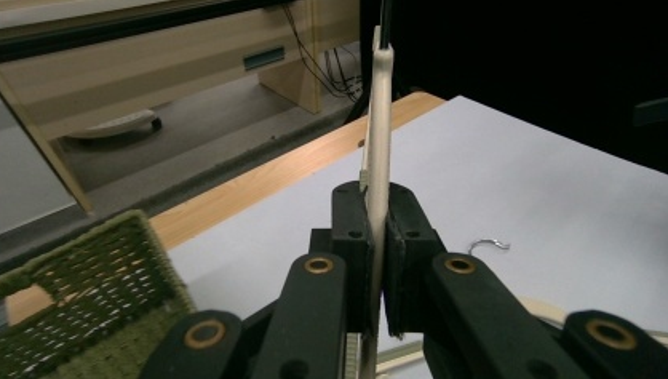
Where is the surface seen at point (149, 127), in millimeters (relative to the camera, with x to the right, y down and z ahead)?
(-978, -331, 1830)

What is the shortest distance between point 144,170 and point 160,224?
1.240 metres

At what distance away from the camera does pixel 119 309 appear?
0.346m

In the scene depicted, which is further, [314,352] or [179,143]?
[179,143]

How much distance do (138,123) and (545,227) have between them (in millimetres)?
1808

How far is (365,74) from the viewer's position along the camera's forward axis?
165.9cm

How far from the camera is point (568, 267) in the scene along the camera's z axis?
0.401 meters

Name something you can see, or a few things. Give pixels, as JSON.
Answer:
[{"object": "raised hanger", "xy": [379, 143]}]

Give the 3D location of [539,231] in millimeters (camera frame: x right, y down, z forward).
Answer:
(266, 54, 446)

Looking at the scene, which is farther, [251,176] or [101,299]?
[251,176]

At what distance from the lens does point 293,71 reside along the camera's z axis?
1.875 metres

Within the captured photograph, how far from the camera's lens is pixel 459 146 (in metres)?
0.594

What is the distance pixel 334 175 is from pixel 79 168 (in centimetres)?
155.9

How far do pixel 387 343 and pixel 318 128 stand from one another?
60.51 inches

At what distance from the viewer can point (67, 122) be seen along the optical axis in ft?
3.891

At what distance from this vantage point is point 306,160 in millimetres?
599

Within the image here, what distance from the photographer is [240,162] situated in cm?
159.7

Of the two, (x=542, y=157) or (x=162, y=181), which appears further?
(x=162, y=181)
